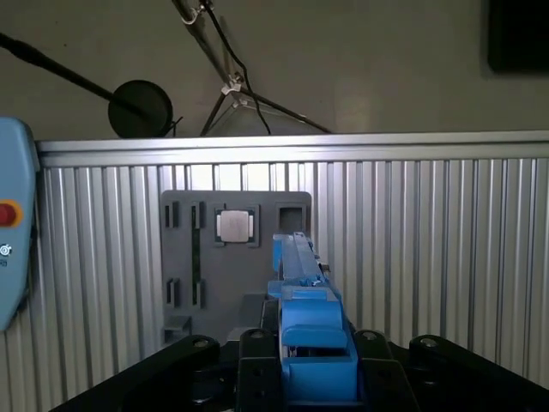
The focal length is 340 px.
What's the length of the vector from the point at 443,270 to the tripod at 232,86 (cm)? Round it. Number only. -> 71
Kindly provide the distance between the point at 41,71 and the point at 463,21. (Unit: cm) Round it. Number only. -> 163
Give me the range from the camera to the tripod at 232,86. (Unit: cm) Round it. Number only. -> 92
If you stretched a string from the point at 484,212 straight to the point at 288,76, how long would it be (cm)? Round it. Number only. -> 98
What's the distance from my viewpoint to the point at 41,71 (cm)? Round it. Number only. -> 130
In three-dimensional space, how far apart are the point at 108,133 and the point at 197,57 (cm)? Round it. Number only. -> 46
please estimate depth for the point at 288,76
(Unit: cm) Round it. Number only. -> 127
